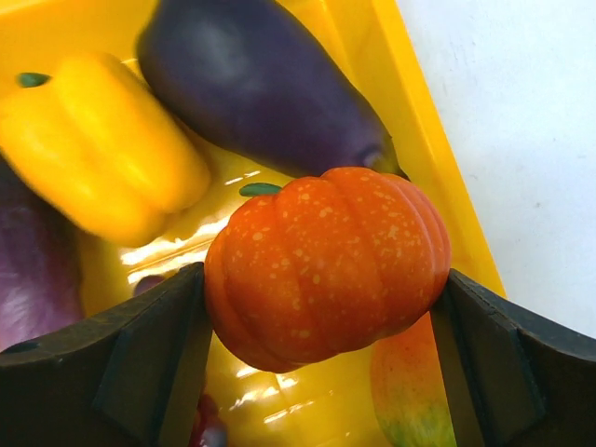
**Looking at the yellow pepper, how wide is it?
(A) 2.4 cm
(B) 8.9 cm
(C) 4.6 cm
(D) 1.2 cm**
(B)

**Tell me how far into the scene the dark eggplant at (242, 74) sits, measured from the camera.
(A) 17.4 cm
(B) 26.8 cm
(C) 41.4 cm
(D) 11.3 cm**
(A)

